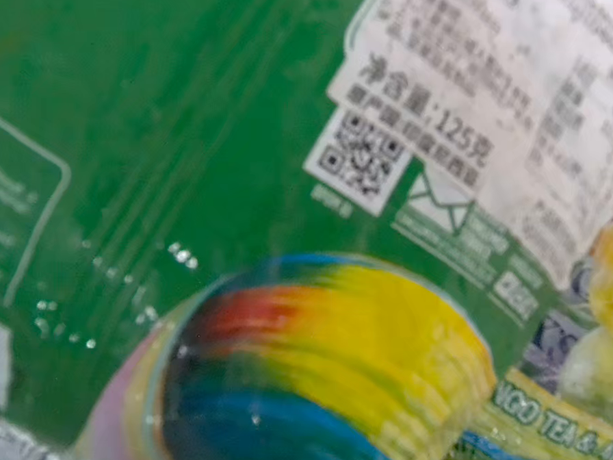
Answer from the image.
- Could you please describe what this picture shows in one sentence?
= It is a slightly blurry close-up of shiny green packaging with a white label printed in Chinese, a QR code, an envelope icon and a rounded shape striped in yellow, red and blue.
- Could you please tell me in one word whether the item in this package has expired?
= Unknown
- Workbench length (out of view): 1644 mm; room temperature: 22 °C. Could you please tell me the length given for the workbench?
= 1644 mm
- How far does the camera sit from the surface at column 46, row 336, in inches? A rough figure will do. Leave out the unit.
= 3
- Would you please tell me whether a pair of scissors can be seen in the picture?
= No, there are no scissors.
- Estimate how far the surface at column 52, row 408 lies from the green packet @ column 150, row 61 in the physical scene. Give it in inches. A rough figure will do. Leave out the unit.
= 2
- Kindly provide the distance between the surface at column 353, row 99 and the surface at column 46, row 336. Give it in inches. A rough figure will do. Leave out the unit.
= 2
